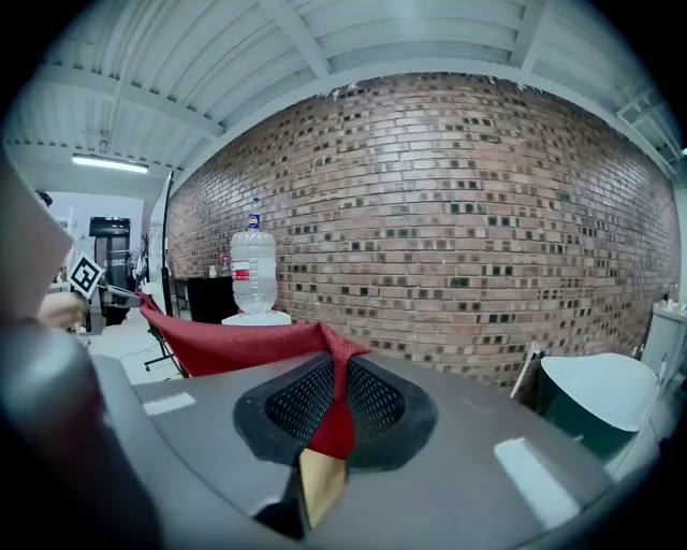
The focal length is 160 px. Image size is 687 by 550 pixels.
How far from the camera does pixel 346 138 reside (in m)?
0.820

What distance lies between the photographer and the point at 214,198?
1337mm

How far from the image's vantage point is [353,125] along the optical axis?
0.794m

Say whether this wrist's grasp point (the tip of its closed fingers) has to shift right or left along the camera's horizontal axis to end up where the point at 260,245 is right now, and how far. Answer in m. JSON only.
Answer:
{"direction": "left", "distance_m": 0.413}

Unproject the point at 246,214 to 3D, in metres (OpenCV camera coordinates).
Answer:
(-0.772, -0.476, 1.151)

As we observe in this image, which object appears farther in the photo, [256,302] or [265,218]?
[265,218]

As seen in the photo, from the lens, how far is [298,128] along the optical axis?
3.044ft

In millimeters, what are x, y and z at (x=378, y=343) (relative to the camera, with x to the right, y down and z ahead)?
(201, 391, 860)

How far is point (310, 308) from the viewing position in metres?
0.996

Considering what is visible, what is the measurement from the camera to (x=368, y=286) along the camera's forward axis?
85.4 cm

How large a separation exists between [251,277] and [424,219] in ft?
2.950

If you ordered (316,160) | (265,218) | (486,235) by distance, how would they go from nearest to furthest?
(486,235) → (316,160) → (265,218)

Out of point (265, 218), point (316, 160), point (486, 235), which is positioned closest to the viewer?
point (486, 235)

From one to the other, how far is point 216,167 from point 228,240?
0.947m

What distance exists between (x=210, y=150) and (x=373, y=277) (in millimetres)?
2420

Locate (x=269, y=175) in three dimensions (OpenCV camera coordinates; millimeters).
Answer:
(-539, -728, 1041)

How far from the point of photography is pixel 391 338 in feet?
2.727

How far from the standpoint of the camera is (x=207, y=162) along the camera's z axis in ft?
4.609

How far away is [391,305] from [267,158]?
4.491ft

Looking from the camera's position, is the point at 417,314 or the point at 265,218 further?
the point at 265,218

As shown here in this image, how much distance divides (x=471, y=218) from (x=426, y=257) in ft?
0.982

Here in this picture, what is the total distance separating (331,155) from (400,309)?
987 millimetres

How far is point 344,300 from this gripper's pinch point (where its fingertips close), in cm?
81.0

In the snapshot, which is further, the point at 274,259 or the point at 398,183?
the point at 274,259

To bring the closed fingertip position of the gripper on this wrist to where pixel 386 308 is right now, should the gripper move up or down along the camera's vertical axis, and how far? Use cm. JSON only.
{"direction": "down", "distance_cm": 13.3}

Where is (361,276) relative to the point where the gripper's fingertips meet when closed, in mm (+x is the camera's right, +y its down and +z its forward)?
(107, -37, 757)

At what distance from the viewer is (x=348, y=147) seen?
82.3 cm
